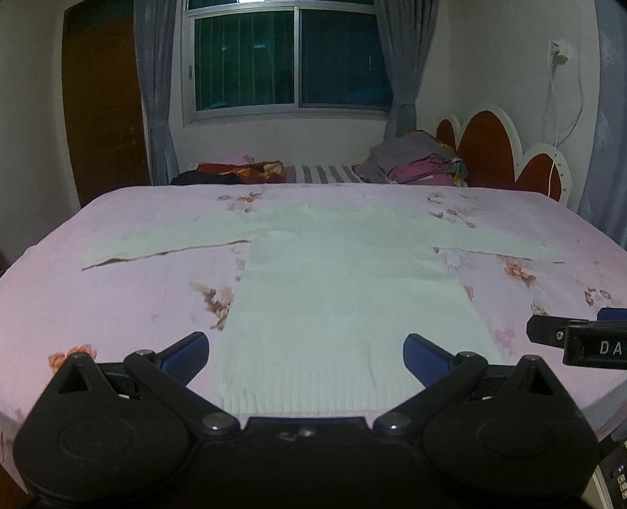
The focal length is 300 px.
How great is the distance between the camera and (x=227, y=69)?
1831mm

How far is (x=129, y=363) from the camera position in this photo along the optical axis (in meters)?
0.080

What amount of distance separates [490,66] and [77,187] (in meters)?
3.288

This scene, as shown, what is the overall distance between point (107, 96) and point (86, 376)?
2.539m

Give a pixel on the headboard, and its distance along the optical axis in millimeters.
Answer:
(495, 153), 1407 millimeters

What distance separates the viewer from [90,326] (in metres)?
0.334

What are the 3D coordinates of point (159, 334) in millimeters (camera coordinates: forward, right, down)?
(341, -200, 103)

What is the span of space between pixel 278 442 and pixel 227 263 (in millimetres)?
465

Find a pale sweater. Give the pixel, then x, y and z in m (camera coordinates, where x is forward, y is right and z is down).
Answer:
(347,297), at (0.422, 0.048, 0.061)

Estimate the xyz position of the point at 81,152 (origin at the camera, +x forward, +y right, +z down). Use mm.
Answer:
(1844, -1937, -882)

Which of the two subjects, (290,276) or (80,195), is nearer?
(290,276)

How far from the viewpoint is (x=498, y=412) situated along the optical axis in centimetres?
5.4

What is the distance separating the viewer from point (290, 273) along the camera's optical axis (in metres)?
0.474

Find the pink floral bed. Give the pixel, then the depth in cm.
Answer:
(114, 297), 39.6 cm

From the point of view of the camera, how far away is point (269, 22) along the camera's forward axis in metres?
1.682

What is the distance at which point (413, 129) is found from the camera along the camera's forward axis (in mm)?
2089

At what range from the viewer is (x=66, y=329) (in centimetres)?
31.9

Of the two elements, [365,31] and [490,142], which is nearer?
[490,142]

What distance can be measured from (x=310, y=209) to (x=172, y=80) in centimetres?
189.9
